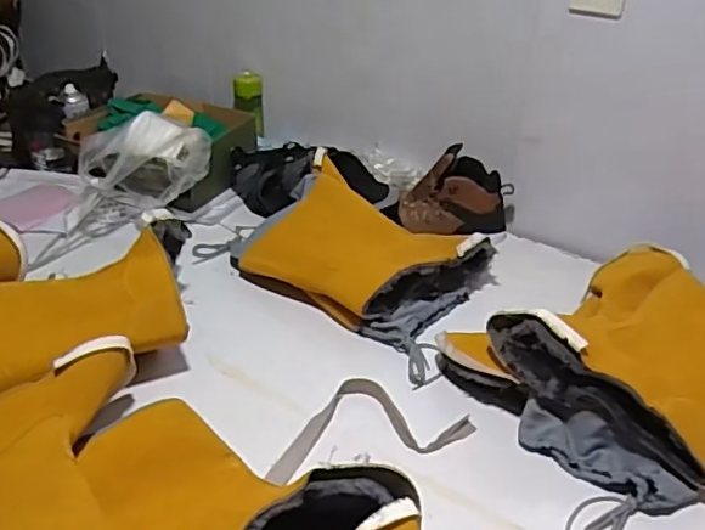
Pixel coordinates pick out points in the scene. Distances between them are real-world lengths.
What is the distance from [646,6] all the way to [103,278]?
0.902m

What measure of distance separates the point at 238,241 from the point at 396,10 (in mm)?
559

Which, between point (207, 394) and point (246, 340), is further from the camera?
point (246, 340)

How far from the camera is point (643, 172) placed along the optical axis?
1170 millimetres

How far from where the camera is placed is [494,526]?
0.766m

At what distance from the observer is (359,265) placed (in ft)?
3.478

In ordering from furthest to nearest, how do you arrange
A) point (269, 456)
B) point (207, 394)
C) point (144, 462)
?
point (207, 394), point (269, 456), point (144, 462)

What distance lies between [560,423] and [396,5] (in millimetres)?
887

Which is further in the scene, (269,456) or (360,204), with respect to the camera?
(360,204)

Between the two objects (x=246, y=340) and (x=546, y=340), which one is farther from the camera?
(x=246, y=340)

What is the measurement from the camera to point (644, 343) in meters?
0.866

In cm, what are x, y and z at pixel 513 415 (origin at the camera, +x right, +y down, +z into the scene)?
(21.3, 19.9, 89.8)

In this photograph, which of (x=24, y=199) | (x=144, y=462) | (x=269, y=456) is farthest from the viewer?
(x=24, y=199)

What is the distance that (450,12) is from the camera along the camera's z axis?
1.267 meters

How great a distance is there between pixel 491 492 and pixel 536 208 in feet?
2.125

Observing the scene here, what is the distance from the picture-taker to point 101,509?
67.0 cm

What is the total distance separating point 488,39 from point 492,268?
0.413 metres

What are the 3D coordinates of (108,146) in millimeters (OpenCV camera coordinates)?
(-447, -218, 1247)

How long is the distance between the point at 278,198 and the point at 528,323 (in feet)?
2.244

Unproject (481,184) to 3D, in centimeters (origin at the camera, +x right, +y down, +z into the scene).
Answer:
(24.0, -15.0, 125.6)

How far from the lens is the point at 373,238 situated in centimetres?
108.6

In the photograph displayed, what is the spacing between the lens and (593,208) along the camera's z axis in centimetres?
123.9

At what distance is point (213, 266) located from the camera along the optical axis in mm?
1196
